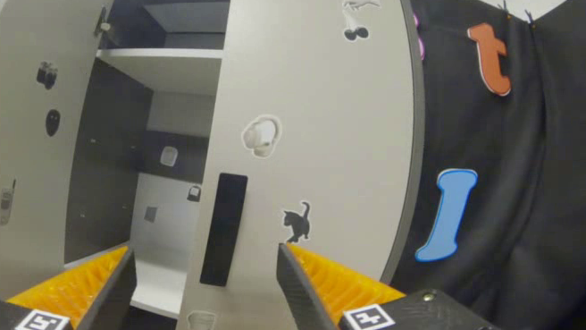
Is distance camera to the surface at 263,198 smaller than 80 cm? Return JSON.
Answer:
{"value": true}
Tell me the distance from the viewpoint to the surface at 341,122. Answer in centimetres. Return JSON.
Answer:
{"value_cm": 34.2}
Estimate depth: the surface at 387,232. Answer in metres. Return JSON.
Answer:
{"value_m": 0.356}
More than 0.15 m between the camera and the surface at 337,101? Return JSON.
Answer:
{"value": true}
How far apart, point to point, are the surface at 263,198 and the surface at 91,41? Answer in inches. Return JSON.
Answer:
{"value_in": 14.9}
